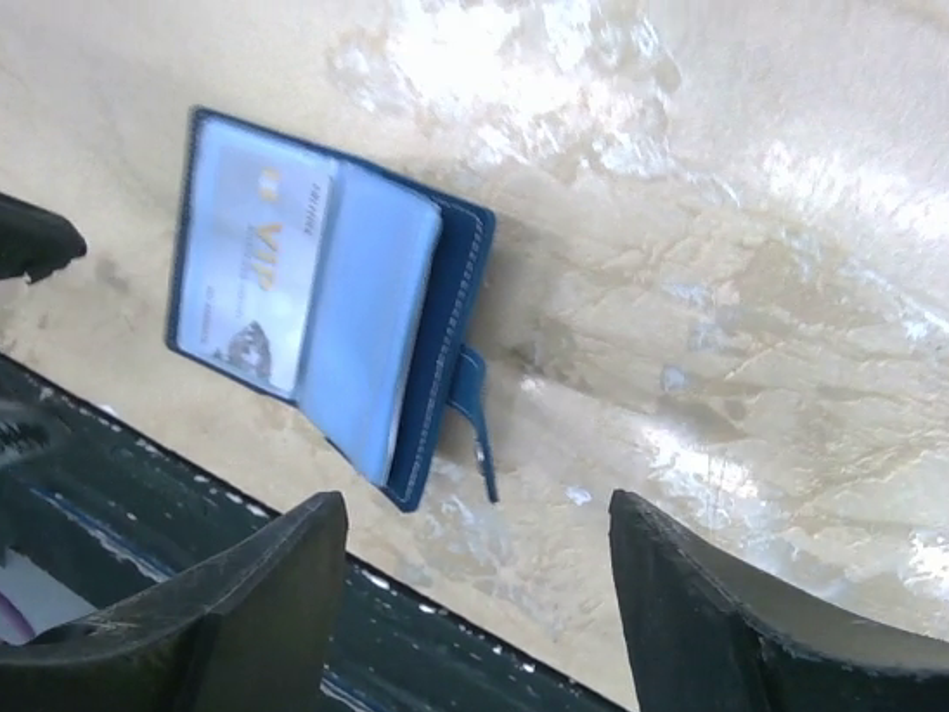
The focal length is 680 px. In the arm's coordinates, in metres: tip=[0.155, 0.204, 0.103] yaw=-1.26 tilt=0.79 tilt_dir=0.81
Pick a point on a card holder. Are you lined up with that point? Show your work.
Card holder: pixel (324, 290)
Where the gripper would land if it went straight down: (596, 428)
Offset right in the picture ≈ -0.101 m
Offset up in the picture ≈ 0.046 m
Picture right, in the arm's axes = (cos(yaw), sin(yaw)) = (cos(-1.26), sin(-1.26)) = (0.306, -0.952)
Picture up, in the arm's axes = (-sin(yaw), cos(yaw)) = (0.952, 0.306)
Move = offset right × picture right + offset up × picture up = -0.101 × (0.306, -0.952) + 0.046 × (0.952, 0.306) = (0.013, 0.110) m
New position = tip + move = (0.155, 0.204) + (0.013, 0.110) = (0.168, 0.314) m
Distance to move = √(0.013² + 0.110²) = 0.111 m
Lined up (within 0.02 m)? 0.111 ≥ 0.02, so no
